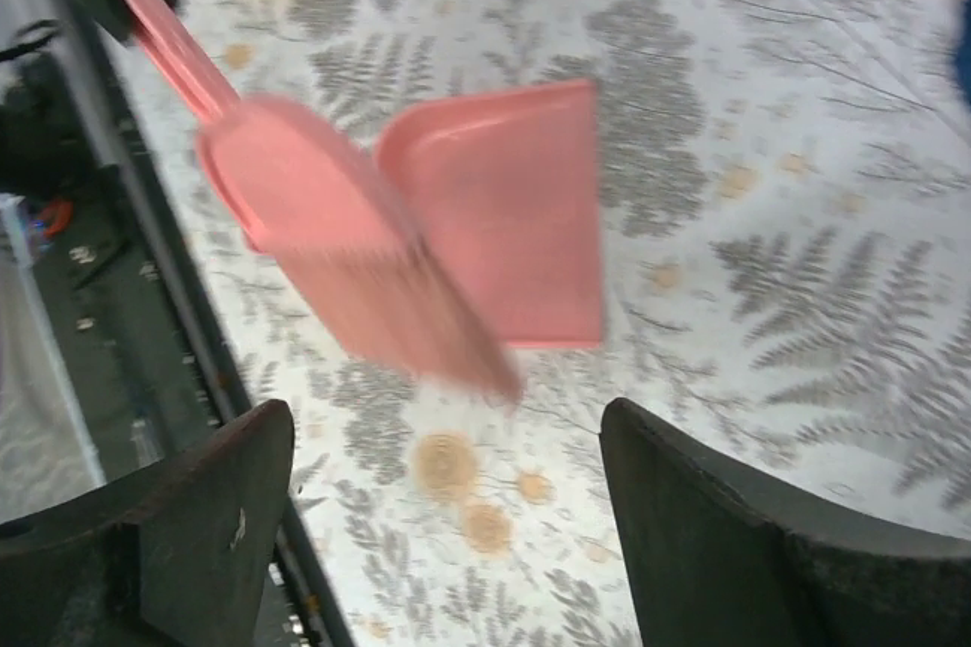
<question>How much more must the gripper move forward for its fingers to be level with the brush @ (356, 230)?</question>
<answer>About 55mm.</answer>
<question>Lateral offset, tool tip to the brush @ (356, 230)?</question>
<answer>Left by 25mm.</answer>
